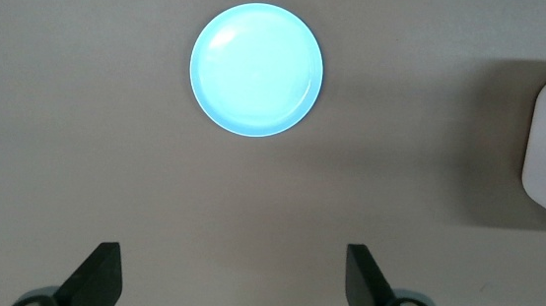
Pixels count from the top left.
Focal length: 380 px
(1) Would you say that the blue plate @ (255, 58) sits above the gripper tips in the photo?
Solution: Yes
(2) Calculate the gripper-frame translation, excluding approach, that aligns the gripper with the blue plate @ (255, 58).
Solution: Right by 0.007 m, then up by 0.118 m
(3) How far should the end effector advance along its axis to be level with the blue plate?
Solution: 0.391 m
